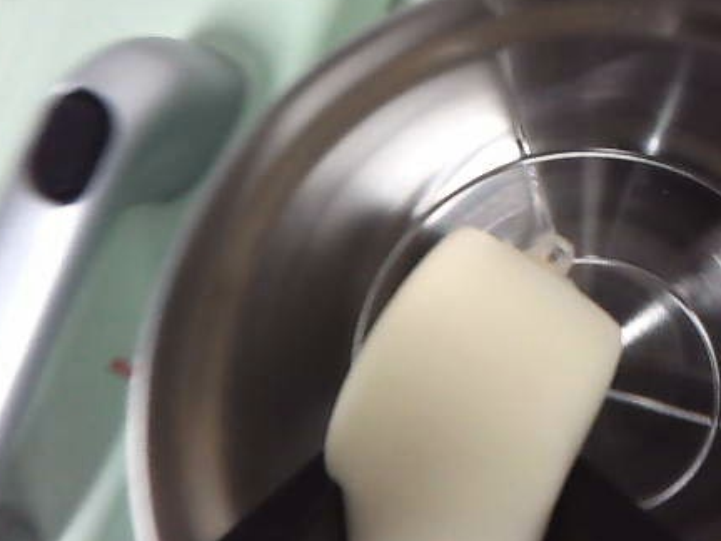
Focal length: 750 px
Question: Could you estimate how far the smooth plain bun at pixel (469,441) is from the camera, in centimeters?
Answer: 9.5

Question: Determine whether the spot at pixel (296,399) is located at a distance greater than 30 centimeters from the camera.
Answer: no

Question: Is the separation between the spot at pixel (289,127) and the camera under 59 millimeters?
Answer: no

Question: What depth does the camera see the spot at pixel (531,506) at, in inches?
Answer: 3.6

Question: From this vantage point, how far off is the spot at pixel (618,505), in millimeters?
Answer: 92

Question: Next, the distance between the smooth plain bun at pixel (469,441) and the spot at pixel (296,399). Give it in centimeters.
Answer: 7.5

